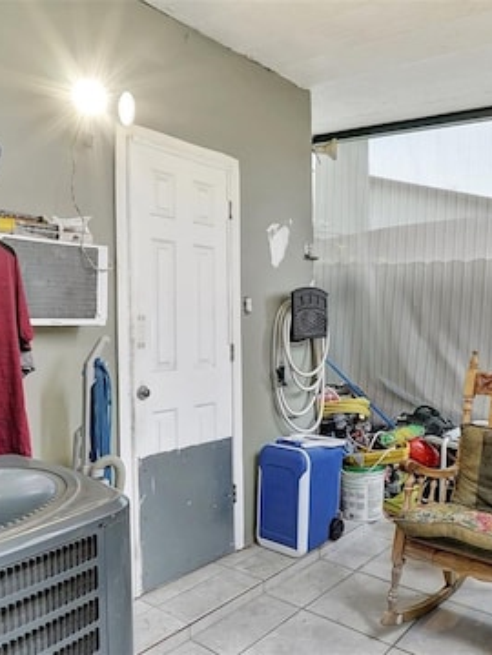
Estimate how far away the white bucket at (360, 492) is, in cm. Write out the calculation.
Edges: (363, 469), (363, 523)
Physical size: about 36.2 cm
Size in pixels = 523 - 469 = 54 px
Focal length: about 540 px
Depth = focal length * physical size / size in pixels = 540 * 36.2 / 54 = 362.0 cm
